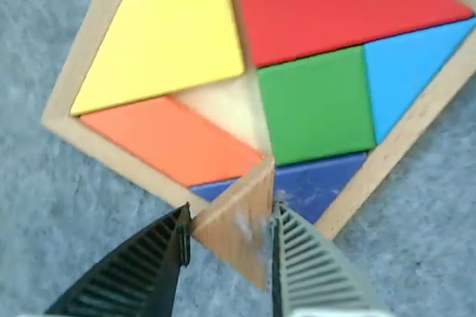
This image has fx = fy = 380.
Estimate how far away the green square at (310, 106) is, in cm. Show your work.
Real size ≈ 3.5 cm
Edges: (266, 114), (369, 96)
Size in pixels = √((369 - 266)² + (114 - 96)²) = 105 px
Distance from the camera = focal length · real size / size in pixels = 380 · 3.5 / 105 = 12.7 cm
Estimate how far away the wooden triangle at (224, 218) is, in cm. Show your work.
Real size ≈ 2.4 cm
Edges: (196, 216), (267, 222)
Size in pixels = √((267 - 196)² + (222 - 216)²) = 71 px
Distance from the camera = focal length · real size / size in pixels = 380 · 2.4 / 71 = 12.8 cm
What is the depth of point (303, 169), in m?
0.140
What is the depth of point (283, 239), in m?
0.103
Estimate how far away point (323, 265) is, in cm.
9.1
